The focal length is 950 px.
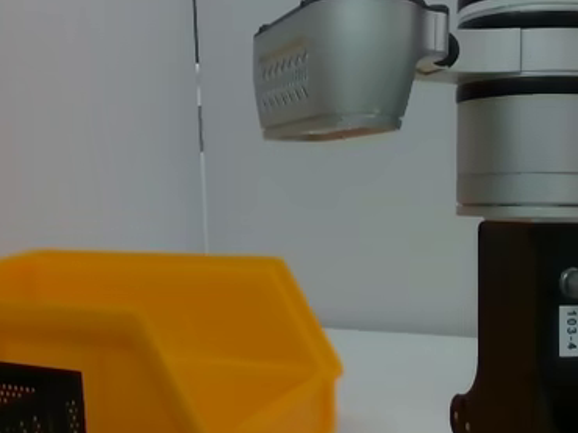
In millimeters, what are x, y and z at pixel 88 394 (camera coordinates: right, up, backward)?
(-92, -82, -437)

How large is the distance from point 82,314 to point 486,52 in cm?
21.8

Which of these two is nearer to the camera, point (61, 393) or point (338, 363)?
point (61, 393)

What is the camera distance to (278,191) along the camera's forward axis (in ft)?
2.879

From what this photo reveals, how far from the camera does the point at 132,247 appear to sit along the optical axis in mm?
799

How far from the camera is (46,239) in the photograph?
69.4 centimetres

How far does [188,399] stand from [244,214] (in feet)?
1.611

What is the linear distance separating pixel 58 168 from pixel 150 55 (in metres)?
0.163

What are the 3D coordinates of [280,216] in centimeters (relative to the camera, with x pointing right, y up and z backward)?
(-0.8, 0.0, -88.1)

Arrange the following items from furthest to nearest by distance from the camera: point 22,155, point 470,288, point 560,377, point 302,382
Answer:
point 470,288 > point 22,155 > point 302,382 > point 560,377

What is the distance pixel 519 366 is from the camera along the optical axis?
0.321 meters

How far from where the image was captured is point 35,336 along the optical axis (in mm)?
443

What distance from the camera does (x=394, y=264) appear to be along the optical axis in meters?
0.843

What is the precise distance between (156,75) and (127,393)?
0.457 meters

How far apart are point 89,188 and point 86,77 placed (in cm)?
8.7

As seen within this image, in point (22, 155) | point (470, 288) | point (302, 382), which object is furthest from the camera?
point (470, 288)

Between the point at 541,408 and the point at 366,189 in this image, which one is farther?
the point at 366,189

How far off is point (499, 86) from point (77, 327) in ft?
0.729

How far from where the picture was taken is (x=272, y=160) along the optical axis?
877 mm

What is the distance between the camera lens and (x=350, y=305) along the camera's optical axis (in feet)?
2.829

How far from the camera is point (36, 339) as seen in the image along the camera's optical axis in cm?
44.3

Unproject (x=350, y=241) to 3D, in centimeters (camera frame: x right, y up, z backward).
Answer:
(5.5, -2.2, -85.6)

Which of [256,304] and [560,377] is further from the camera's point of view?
[256,304]
